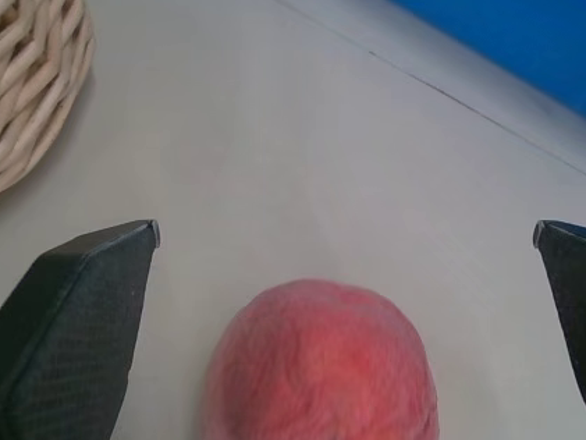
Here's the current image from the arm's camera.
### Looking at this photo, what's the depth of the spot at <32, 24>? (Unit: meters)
0.18m.

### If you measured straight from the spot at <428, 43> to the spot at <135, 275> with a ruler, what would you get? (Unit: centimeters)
23cm.

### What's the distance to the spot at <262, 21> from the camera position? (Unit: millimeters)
297mm.

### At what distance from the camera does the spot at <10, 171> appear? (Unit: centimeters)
18cm.

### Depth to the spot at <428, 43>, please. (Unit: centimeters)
28cm.

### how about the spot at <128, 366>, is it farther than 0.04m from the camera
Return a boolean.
True

